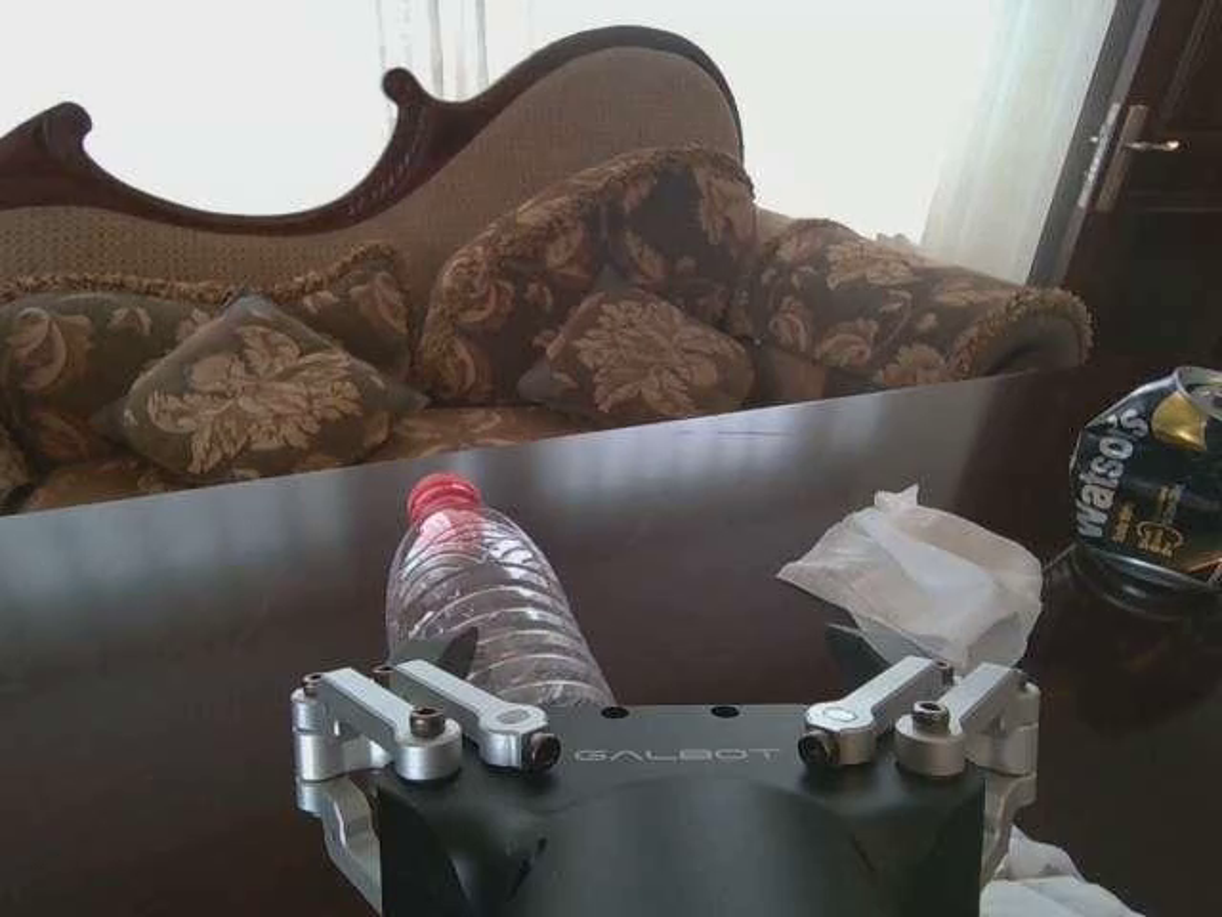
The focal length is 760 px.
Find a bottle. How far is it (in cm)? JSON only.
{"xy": [468, 568], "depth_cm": 24.8}
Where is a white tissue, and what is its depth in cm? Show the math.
Location: (927, 581)
Endpoints: (828, 531), (1026, 643)
Size in the image = √((1026 - 828)² + (643 - 531)²) = 227 px
Physical size ≈ 9.7 cm
Distance from the camera = focal length × physical size / size in the image = 760 × 9.7 / 227 = 32.5 cm
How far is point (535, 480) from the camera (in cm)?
43.1
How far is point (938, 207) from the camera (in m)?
2.199
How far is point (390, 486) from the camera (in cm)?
42.0
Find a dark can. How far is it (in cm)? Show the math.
Location: (1148, 457)
Endpoints: (1146, 384), (1146, 579)
Size in the image = 579 - 384 = 195 px
Physical size ≈ 9.3 cm
Distance from the camera = focal length × physical size / size in the image = 760 × 9.3 / 195 = 36.2 cm
